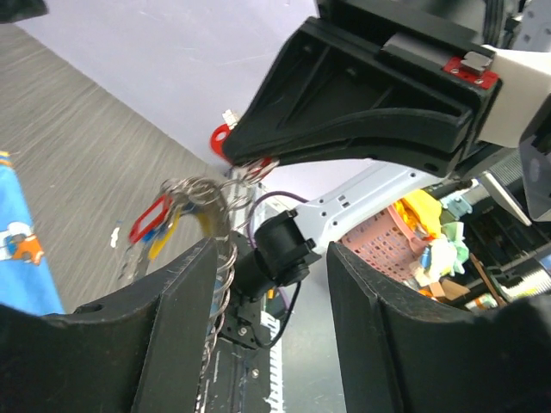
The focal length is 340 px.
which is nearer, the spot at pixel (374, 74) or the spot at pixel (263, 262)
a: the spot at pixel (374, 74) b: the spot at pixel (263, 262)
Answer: a: the spot at pixel (374, 74)
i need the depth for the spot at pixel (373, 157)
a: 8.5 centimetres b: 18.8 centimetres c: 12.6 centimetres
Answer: b: 18.8 centimetres
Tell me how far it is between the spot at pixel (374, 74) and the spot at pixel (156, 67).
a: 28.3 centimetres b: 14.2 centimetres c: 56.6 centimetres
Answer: c: 56.6 centimetres
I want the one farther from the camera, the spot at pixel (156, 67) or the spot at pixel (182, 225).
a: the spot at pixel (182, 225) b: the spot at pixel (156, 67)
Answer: b: the spot at pixel (156, 67)
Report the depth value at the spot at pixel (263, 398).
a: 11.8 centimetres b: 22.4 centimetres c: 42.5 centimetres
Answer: c: 42.5 centimetres
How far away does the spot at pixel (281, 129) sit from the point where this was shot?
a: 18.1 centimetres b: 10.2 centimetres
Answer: a: 18.1 centimetres
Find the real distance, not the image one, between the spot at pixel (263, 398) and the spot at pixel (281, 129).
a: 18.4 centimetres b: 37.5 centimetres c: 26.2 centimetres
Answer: b: 37.5 centimetres
